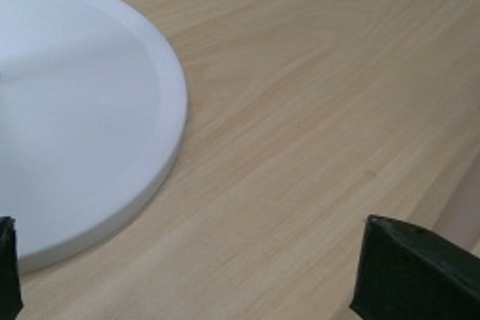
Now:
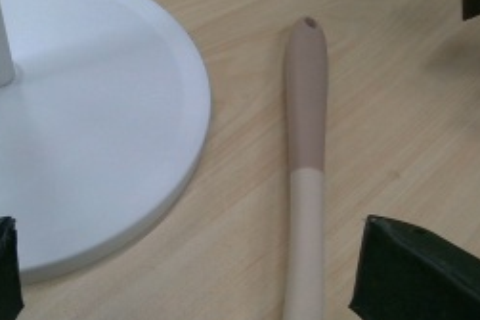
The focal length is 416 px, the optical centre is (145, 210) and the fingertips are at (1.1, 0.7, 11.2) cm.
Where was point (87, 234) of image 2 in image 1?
[61, 230]
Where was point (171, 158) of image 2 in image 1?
[146, 155]
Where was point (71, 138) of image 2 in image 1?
[47, 137]
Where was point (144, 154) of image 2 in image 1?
[119, 151]
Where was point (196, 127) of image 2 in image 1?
[171, 126]
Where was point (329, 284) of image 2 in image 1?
[307, 280]
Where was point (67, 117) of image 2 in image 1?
[44, 116]
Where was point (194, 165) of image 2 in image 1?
[169, 164]
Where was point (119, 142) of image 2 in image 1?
[95, 140]
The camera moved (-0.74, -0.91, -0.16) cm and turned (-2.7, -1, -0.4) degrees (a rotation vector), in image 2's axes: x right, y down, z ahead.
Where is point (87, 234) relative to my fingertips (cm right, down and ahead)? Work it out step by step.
Same point in image 1: (61, 230)
Lens distortion: small
Corrected for the turn = (61, 230) rotated by (2.7, 1, 0.4) degrees = (69, 210)
Parallax in y = 210 - 234 = -24 px
Pixels from centre = 210 - 210 = 0 px
Depth = (focal length * move down - pixels from centre * move ahead) / parallax = (416 * (-0.91) - 0 * (-0.16)) / (-24) = (-378.56 - 0) / (-24) = -378.56 / (-24) = 15.8 cm
Right of the camera = (x - centre x) * depth / focal length = (87 - 145) * 15.8 / 416 = -2.2 cm
Down from the camera = (y - centre y) * depth / focal length = (234 - 210) * 15.8 / 416 = 0.9 cm
From the fingertips = (right, down, depth) - fingertips = (-2.2, 0.9, 15.8) - (1.1, 0.7, 11.2) = (-3.3, 0.2, 4.6) cm
Would the fingertips close on that exact spot? no
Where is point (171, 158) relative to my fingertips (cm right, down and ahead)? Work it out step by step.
Same point in image 1: (146, 155)
Lens distortion: small
Corrected for the turn = (146, 155) rotated by (2.7, 1, 0.4) degrees = (154, 135)
Parallax in y = 135 - 158 = -23 px
Pixels from centre = 135 - 210 = -75 px
Depth = (focal length * move down - pixels from centre * move ahead) / parallax = (416 * (-0.91) - (-75) * (-0.16)) / (-23) = (-378.56 - 12) / (-23) = -390.56 / (-23) = 17.0 cm
Right of the camera = (x - centre x) * depth / focal length = (171 - 145) * 17.0 / 416 = 1.1 cm
Down from the camera = (y - centre y) * depth / focal length = (158 - 210) * 17.0 / 416 = -2.1 cm
From the fingertips = (right, down, depth) - fingertips = (1.1, -2.1, 17.0) - (1.1, 0.7, 11.2) = (0.0, -2.8, 5.8) cm
Would the fingertips close on that exact spot? no
